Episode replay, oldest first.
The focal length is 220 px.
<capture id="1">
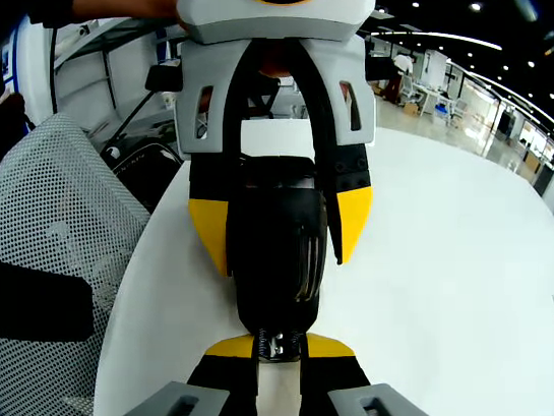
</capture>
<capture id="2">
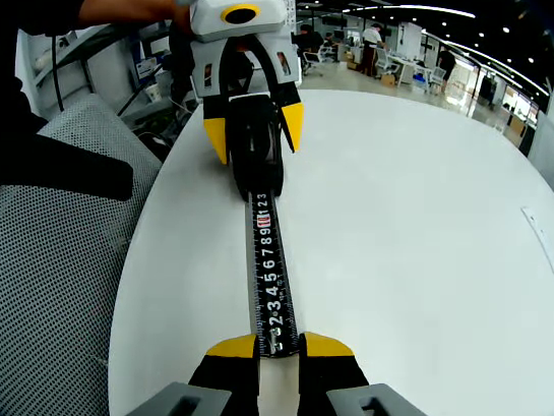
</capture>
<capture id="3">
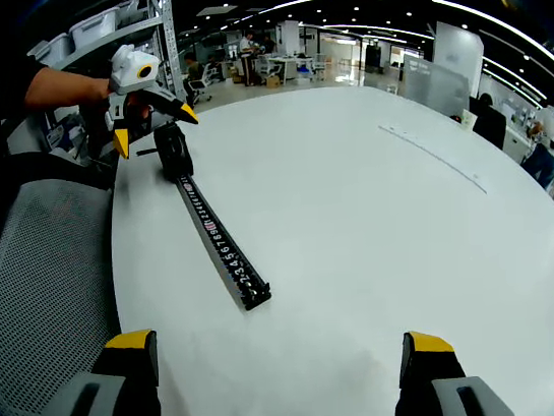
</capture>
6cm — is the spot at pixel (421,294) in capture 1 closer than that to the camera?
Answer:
No
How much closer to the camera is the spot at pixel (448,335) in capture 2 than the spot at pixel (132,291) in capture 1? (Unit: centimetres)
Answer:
3.9cm
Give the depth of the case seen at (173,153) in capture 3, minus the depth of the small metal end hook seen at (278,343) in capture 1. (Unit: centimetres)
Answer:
19.6cm
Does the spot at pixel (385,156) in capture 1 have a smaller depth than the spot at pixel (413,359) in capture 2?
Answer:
No
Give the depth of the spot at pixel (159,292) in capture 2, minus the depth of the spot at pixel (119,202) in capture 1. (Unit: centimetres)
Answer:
-4.8cm
